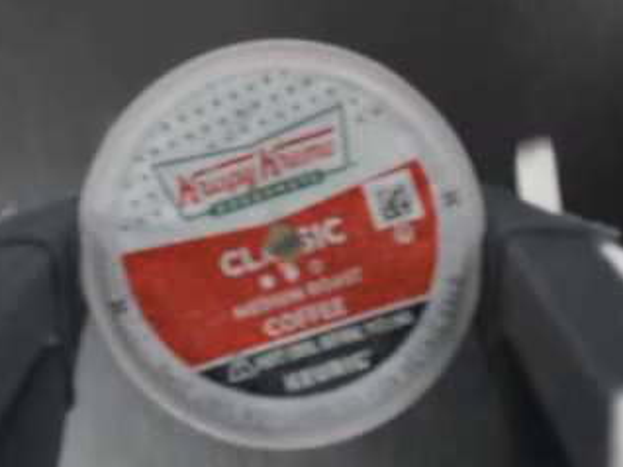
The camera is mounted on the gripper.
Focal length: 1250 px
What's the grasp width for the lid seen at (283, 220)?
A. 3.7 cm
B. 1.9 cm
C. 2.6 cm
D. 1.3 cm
A
